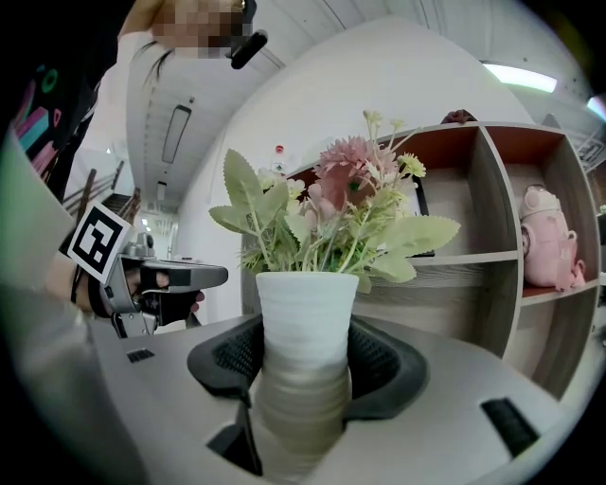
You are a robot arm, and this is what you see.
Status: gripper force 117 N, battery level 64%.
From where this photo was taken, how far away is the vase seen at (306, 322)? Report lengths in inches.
2.9
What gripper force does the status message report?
117 N.
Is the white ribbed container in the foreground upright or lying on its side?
The white ribbed container is upright.
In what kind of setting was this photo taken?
The photo was taken indoors, in a room with white walls and ceiling lights.
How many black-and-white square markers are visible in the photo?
One marker.
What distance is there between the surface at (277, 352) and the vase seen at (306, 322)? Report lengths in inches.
1.2
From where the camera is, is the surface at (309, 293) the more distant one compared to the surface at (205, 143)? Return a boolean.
false
